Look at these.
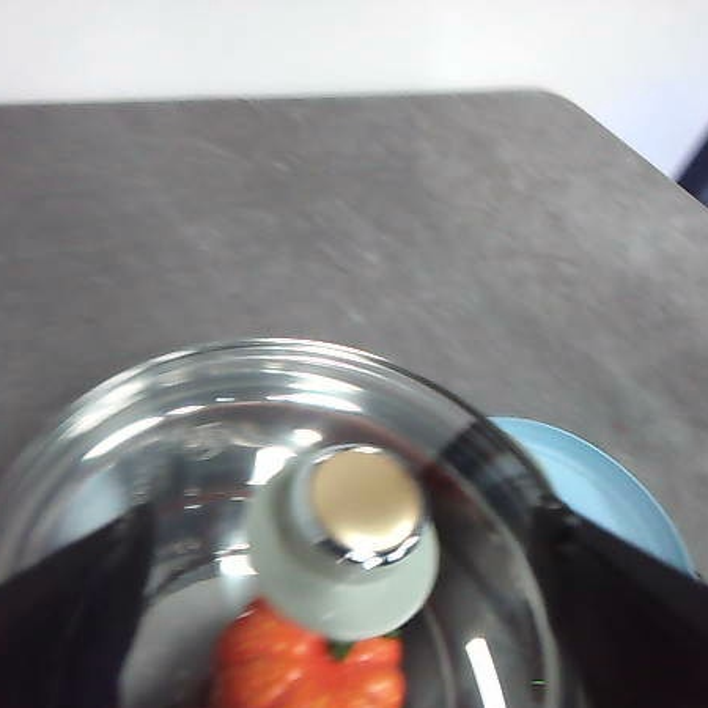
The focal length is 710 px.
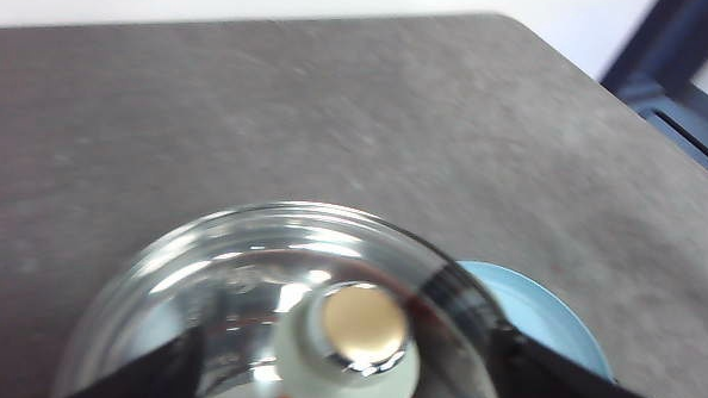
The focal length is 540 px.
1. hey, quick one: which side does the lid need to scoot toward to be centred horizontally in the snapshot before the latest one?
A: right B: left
A
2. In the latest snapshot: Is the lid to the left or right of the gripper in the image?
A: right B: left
B
